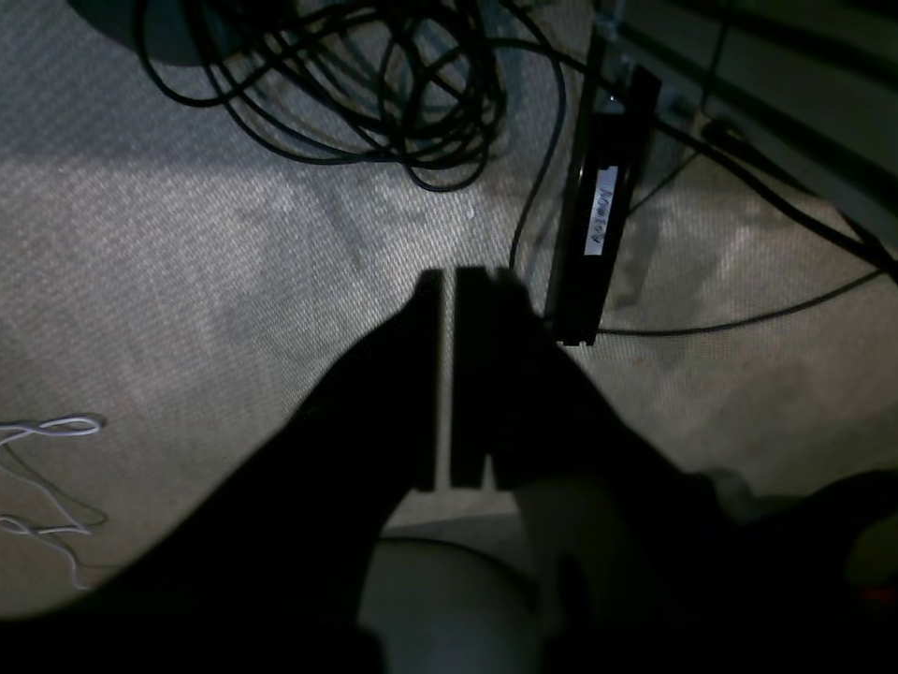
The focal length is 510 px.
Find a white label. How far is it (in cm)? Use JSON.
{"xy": [604, 185], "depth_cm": 58.5}
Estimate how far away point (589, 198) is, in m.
0.596
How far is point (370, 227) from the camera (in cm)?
68.4
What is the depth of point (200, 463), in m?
0.978
